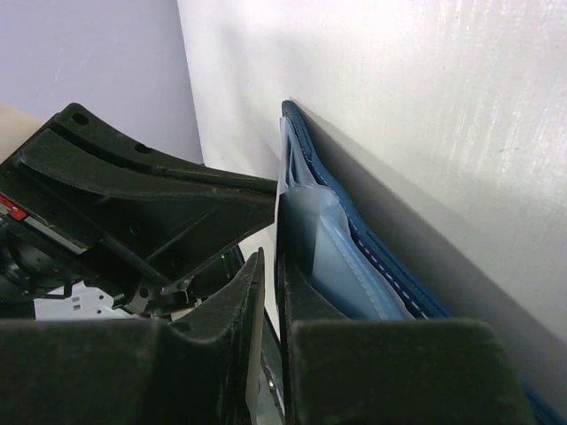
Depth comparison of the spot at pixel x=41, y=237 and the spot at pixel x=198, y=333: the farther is the spot at pixel x=41, y=237.
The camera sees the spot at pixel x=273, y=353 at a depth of 381 mm.
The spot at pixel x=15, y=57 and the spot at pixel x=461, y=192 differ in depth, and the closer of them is the spot at pixel x=461, y=192.
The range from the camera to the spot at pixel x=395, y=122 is 95 mm.
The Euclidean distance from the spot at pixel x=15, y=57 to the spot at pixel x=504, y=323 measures 719 mm.
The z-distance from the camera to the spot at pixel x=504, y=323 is 74 mm.
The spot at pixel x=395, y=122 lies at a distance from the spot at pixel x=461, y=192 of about 28 mm.
